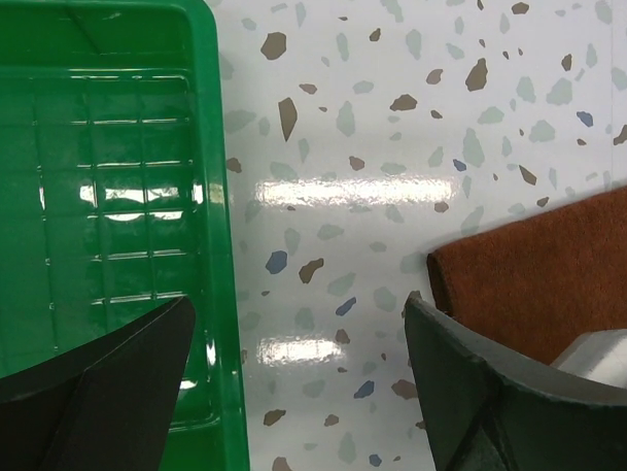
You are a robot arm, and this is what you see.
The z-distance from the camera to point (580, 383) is 7.2 cm.
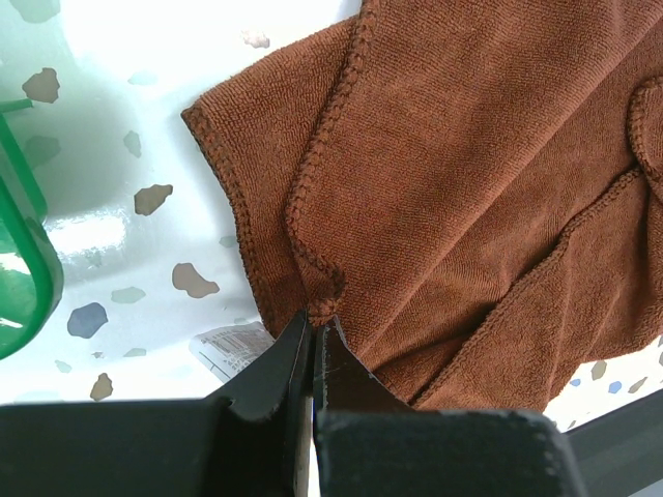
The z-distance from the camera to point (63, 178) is 13.1 cm.
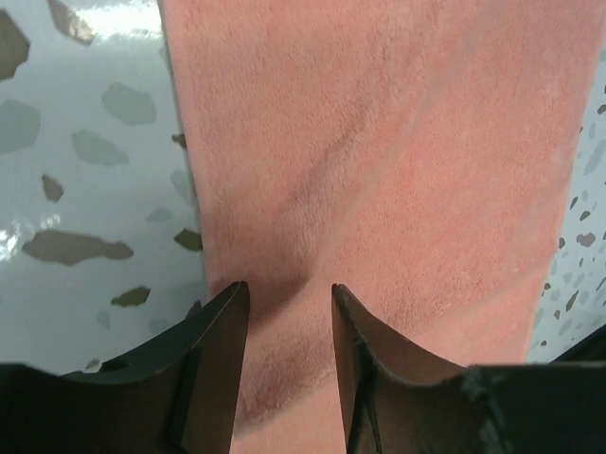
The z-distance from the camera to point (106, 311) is 13.3 cm.
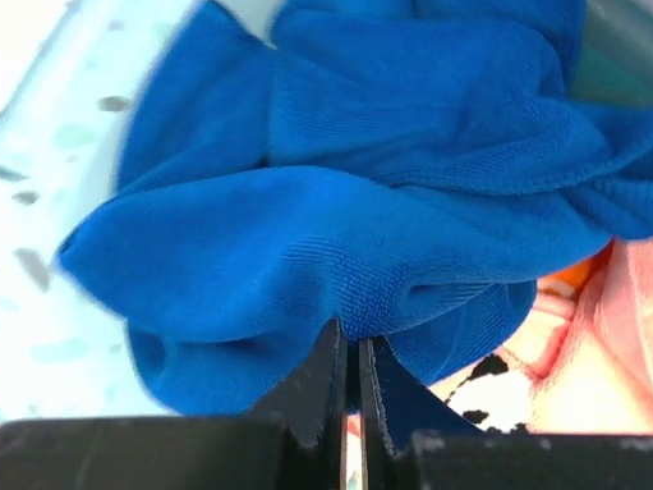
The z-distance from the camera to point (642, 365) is 18.4 cm.
